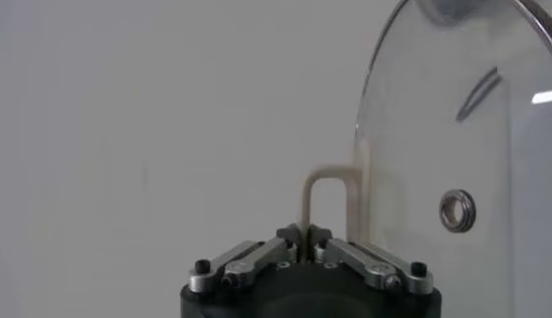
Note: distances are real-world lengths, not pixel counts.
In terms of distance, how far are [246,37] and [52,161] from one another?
1.329 feet

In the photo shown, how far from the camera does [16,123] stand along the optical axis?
0.59 metres

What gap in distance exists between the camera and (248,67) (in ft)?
1.80

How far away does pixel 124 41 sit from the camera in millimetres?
564

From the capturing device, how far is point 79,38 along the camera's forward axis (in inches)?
22.47

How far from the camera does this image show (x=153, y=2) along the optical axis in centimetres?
55.7

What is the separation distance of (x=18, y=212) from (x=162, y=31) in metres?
0.41

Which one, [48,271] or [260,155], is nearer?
[260,155]

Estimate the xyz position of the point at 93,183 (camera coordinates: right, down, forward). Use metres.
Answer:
(-0.319, 0.043, 0.577)

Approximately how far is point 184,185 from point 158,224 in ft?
0.27

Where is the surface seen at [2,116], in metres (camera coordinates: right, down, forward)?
(-0.487, -0.076, 0.588)

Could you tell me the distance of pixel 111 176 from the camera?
574 millimetres

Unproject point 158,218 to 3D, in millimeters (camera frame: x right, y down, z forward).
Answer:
(-201, 102, 568)

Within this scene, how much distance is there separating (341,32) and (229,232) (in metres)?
0.38

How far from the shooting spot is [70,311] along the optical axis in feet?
1.94

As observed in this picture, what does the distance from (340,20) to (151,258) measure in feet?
1.69

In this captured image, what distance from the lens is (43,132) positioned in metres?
0.58

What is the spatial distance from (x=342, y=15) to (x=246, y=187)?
1.074ft

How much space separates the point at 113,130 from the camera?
0.57m
